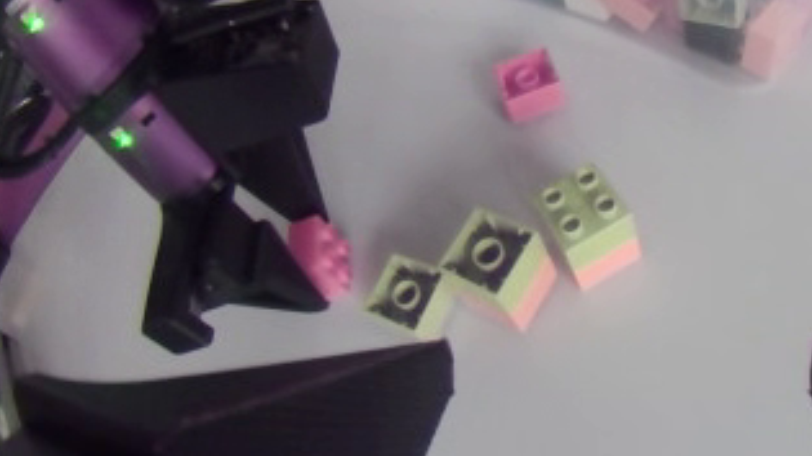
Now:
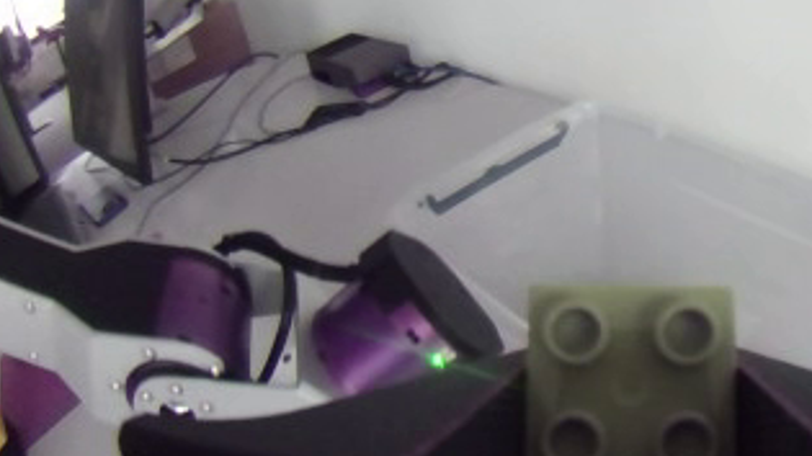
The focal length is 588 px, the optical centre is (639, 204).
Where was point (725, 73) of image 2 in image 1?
out of view
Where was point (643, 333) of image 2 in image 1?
moved
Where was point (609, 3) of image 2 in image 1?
out of view
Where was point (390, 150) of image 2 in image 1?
out of view
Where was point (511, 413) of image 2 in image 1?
on the gripper
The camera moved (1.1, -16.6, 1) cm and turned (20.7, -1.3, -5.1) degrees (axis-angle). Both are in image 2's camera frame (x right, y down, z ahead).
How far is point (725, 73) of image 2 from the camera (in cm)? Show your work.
Match in image 1: out of view, so can't triangulate
Estimated depth ~ 64.2 cm
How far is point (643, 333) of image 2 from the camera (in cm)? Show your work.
Match in image 1: it moved, so can't triangulate
Estimated depth ~ 8.3 cm
